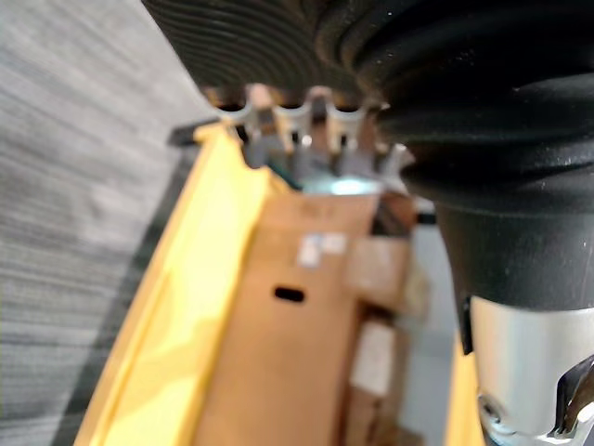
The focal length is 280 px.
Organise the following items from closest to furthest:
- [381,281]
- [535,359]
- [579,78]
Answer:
[579,78]
[535,359]
[381,281]

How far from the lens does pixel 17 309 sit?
1.513 feet

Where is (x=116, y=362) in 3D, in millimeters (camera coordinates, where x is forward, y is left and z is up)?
(447, 298, -208)

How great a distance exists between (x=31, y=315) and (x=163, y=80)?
52.7cm

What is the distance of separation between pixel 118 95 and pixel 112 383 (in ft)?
1.725

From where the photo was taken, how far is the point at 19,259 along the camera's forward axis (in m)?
0.461

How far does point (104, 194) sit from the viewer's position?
557 millimetres

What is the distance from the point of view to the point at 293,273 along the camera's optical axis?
520 millimetres

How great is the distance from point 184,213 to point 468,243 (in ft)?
1.652

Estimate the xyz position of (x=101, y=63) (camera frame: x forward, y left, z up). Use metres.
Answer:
(0.540, 0.389, 0.319)

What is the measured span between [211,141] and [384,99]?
1.745 ft

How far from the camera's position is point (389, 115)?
2.57 inches

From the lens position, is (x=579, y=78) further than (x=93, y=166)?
No

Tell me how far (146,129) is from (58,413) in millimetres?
574

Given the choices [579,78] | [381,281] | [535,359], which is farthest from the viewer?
[381,281]

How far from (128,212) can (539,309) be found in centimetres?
68.2

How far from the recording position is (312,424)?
0.413m

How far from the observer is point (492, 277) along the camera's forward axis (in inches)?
2.50

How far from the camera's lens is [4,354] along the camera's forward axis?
1.475 feet

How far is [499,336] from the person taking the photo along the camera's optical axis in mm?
70

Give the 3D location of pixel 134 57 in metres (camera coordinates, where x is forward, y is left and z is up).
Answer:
(0.584, 0.352, 0.358)

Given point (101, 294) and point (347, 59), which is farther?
point (101, 294)

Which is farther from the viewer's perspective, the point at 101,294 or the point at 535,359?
the point at 101,294
